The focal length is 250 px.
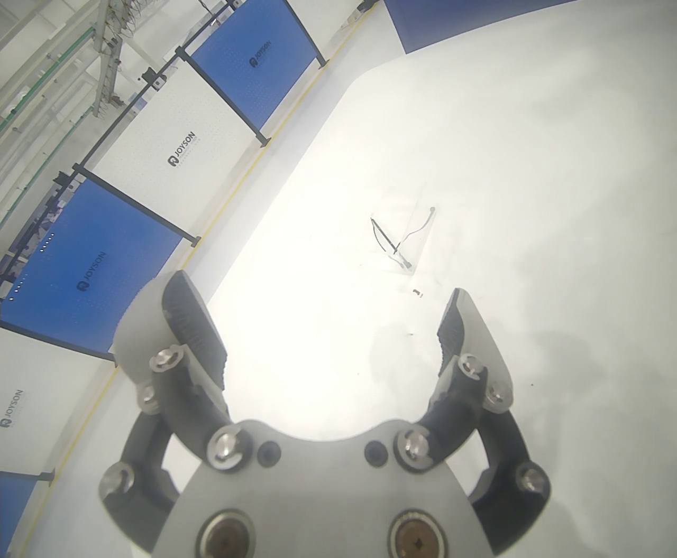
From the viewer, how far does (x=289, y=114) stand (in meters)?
3.101

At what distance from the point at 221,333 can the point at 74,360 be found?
308.6 cm

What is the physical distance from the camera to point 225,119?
8.931 ft

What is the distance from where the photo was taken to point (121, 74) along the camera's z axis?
378.5 centimetres

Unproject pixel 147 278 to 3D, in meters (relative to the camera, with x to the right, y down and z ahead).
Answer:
(-1.907, -0.003, 2.608)

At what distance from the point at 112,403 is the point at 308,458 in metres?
3.187

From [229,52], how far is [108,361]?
351.0cm

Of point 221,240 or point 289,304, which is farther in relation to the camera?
point 221,240

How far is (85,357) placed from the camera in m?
2.393

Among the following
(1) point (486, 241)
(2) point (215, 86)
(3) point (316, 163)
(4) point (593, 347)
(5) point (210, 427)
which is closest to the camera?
(5) point (210, 427)

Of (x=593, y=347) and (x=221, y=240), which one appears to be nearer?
(x=593, y=347)

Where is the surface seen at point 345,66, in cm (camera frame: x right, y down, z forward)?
(19.0, -241.0, 277.7)

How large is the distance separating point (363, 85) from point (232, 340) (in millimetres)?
615

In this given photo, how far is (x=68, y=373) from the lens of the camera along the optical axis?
2.315m

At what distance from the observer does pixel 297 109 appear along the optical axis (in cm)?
303.1

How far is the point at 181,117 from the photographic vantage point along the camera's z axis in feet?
8.002

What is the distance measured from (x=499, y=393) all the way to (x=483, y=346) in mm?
17

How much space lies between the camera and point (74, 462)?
86.65 inches

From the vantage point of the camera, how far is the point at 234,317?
42.8 cm

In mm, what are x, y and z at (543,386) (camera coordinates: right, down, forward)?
(147, 74, 165)

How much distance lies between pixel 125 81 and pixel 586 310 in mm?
6038

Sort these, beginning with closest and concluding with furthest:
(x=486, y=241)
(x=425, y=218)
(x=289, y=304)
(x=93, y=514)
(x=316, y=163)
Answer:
1. (x=486, y=241)
2. (x=425, y=218)
3. (x=289, y=304)
4. (x=316, y=163)
5. (x=93, y=514)

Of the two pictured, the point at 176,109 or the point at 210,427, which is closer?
the point at 210,427
